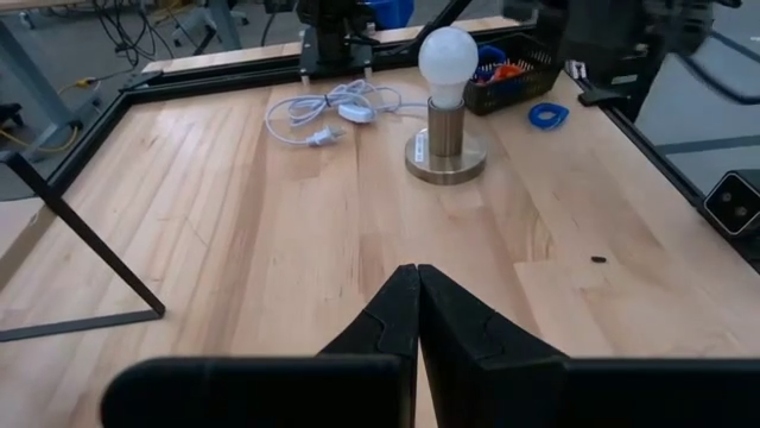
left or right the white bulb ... Right
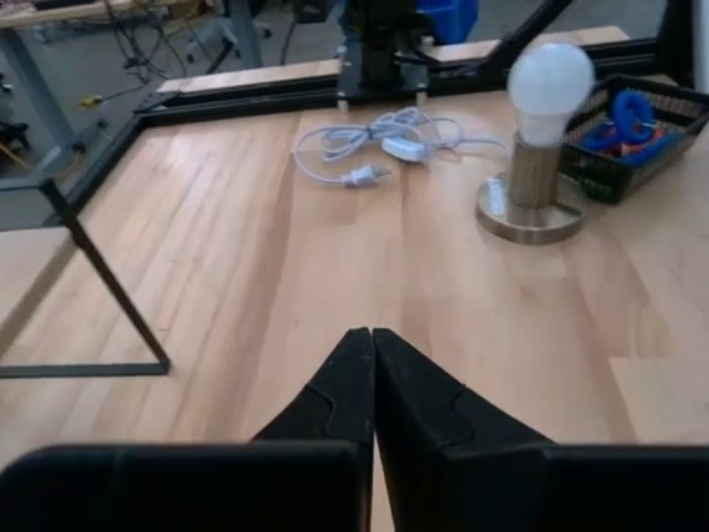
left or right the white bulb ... Right
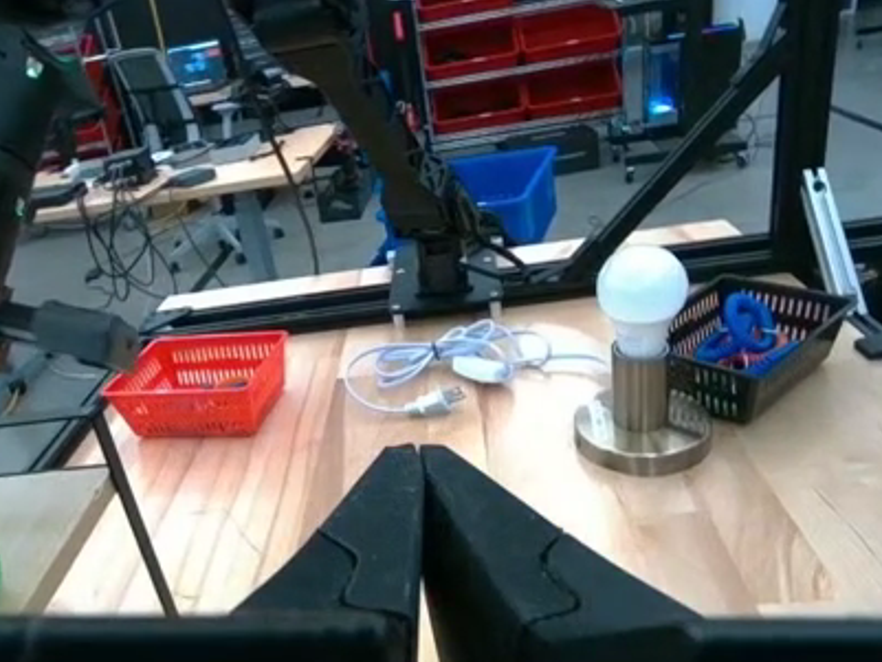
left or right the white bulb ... Right
